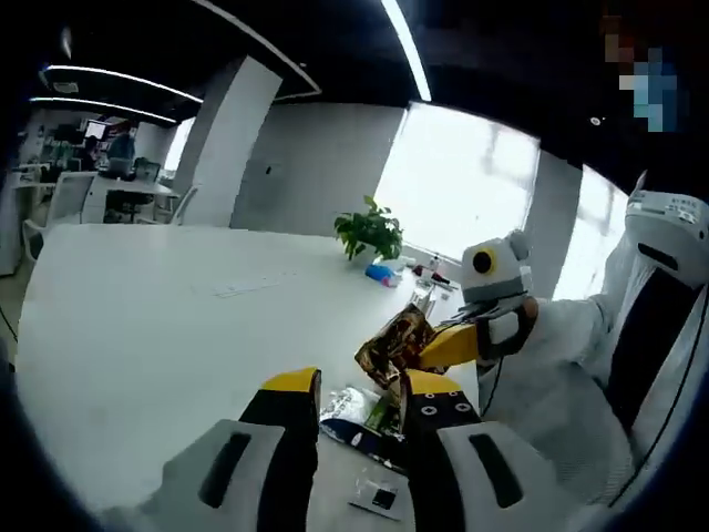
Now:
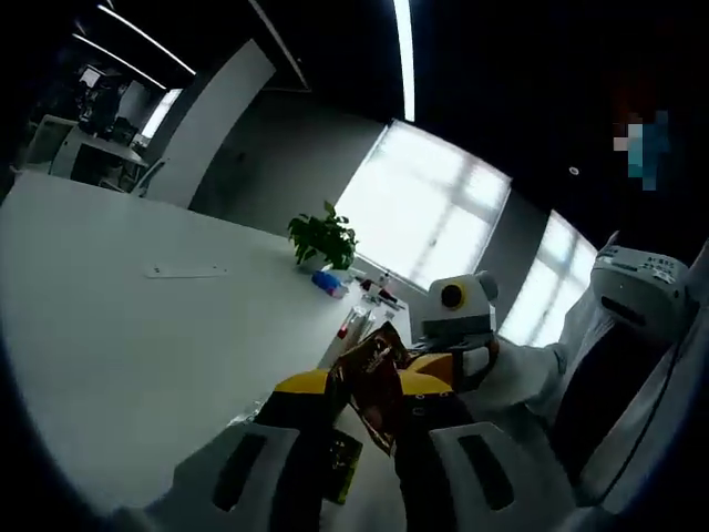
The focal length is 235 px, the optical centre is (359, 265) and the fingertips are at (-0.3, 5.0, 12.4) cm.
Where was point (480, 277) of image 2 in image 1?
[509, 239]
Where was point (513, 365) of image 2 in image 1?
[556, 321]
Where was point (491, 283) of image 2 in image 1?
[520, 243]
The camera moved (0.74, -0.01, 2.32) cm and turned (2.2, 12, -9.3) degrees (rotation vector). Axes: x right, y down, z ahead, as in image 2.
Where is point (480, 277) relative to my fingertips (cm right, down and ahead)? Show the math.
Same point in image 1: (509, 239)
Lens distortion: too large to triangulate
Depth: about 24.6 cm
Right of the camera: about 14.0 cm
Down from the camera: about 1.4 cm
Offset = (right, down, depth) - fingertips = (14.0, 1.4, 24.6) - (-0.3, 5.0, 12.4) = (14.3, -3.6, 12.2) cm
Between the fingers? no
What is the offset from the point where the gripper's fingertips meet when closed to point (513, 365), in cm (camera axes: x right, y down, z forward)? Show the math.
Same point in image 1: (556, 321)
Lens distortion: too large to triangulate
Depth: about 22.9 cm
Right of the camera: about 19.4 cm
Down from the camera: about 12.5 cm
Offset = (right, down, depth) - fingertips = (19.4, 12.5, 22.9) - (-0.3, 5.0, 12.4) = (19.7, 7.5, 10.5) cm
Between the fingers? no
